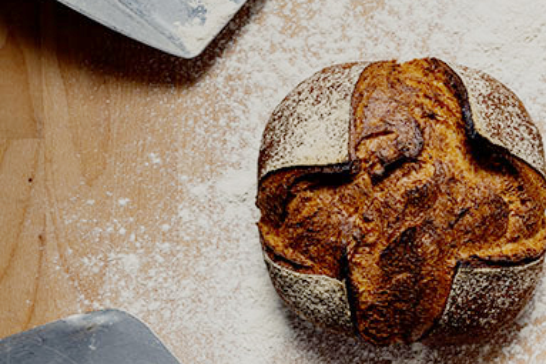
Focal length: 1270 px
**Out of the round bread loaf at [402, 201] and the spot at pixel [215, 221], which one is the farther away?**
The spot at pixel [215, 221] is more distant.

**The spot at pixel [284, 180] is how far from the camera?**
Looks like 32.9 in.

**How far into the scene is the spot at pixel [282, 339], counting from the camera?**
37.0 in from the camera.

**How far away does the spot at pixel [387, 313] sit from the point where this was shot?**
Roughly 33.1 in from the viewpoint.

